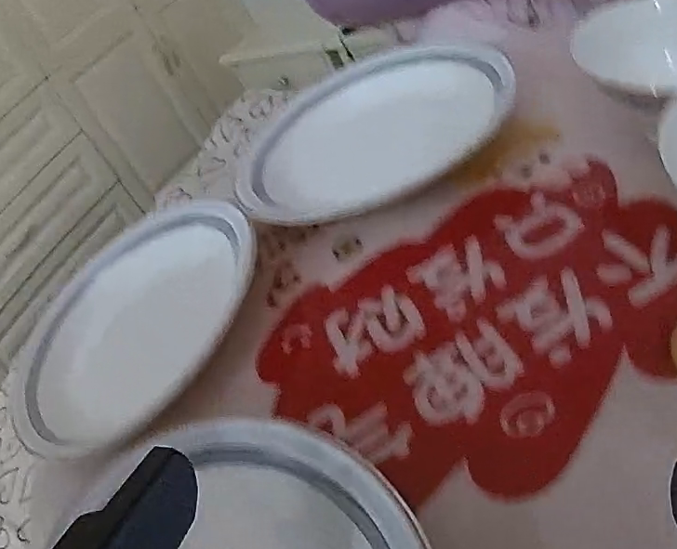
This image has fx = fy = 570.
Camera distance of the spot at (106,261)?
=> Roughly 387 millimetres
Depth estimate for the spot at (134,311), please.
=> Roughly 371 millimetres
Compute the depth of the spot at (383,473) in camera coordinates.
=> Roughly 209 millimetres
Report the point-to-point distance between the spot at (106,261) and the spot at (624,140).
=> Roughly 345 millimetres
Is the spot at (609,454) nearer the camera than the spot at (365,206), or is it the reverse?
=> The spot at (609,454)
